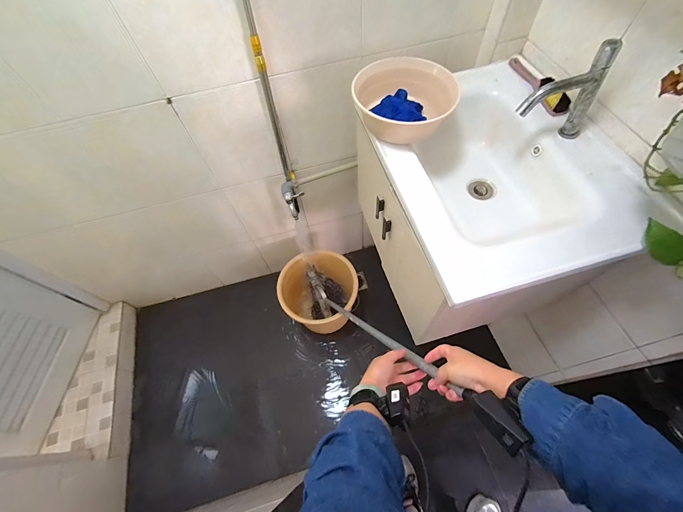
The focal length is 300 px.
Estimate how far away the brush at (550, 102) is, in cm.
76.9
